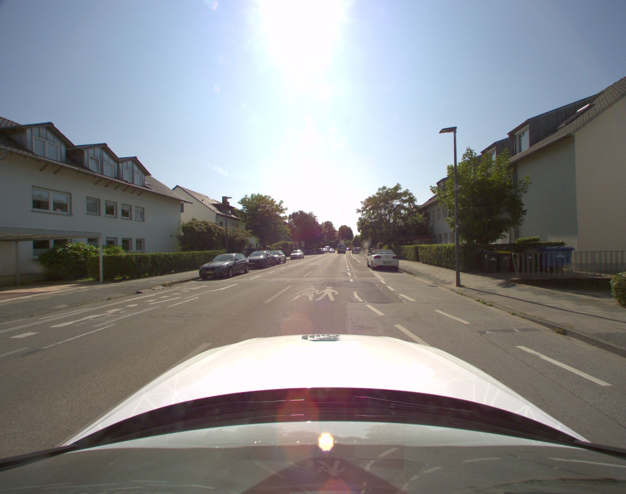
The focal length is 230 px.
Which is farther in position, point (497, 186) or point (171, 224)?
point (171, 224)

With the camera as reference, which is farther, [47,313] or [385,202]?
[385,202]

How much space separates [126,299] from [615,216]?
2108cm

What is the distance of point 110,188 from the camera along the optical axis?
17.9 meters

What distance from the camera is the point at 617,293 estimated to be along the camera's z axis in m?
5.35

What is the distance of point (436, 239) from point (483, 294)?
24.9 m

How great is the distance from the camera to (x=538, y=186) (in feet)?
44.6

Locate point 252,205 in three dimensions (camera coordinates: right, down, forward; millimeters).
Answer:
(-9909, -5990, 35557)

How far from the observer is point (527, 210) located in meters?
14.5

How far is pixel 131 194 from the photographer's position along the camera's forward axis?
775 inches

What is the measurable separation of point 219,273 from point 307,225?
5349cm

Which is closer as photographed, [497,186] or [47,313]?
[47,313]

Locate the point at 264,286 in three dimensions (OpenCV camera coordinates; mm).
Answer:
(-2141, 1624, 9511)

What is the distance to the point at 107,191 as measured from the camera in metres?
17.7

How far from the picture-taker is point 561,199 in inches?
480

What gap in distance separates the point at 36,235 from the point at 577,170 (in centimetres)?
2579

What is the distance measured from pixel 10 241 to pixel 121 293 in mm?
9443

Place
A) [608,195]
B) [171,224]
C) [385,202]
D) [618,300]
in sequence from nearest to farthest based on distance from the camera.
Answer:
[618,300]
[608,195]
[171,224]
[385,202]

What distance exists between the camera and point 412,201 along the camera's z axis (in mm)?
33117

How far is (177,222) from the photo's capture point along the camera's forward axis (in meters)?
24.1

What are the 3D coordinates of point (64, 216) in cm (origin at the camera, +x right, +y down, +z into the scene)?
(-1608, -185, 1488)

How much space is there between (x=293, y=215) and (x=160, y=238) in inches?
1875

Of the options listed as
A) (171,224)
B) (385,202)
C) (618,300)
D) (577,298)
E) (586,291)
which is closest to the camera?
(618,300)
